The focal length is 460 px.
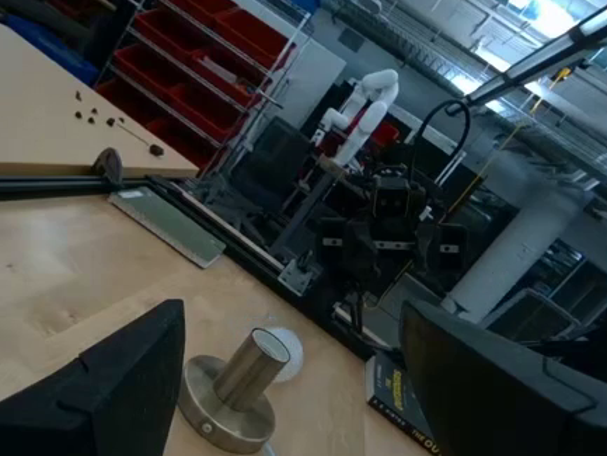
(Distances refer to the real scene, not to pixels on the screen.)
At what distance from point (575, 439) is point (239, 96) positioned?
359.8 cm

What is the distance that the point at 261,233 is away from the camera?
12.121 ft

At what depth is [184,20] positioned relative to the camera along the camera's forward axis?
11.326 ft

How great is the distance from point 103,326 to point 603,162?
4.985 m

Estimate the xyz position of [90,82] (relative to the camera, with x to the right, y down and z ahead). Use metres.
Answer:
(-1.618, -1.110, 3.295)

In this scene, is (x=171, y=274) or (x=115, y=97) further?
(x=115, y=97)

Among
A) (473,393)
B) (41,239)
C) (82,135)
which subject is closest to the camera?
(473,393)

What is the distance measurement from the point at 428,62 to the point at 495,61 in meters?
0.945

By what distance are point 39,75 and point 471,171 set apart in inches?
175.90

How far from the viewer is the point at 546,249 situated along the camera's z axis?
485.6cm

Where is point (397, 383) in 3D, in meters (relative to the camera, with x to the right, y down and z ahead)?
(0.137, 0.231, 0.687)

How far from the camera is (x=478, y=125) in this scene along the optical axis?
496.9 centimetres

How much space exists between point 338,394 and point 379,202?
0.822ft

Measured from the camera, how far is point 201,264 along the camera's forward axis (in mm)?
628

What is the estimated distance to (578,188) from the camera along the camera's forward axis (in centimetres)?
484.6

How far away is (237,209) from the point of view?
12.335 ft

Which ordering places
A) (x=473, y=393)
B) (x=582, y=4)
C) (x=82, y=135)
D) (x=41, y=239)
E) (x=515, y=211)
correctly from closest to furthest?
(x=473, y=393) < (x=41, y=239) < (x=82, y=135) < (x=582, y=4) < (x=515, y=211)

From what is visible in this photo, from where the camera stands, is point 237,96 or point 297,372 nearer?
point 297,372

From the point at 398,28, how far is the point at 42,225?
4761 millimetres

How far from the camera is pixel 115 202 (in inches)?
24.24

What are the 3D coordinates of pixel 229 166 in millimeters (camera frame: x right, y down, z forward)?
(-620, -508, 3716)

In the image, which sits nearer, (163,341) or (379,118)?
(163,341)

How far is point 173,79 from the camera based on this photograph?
3483 millimetres
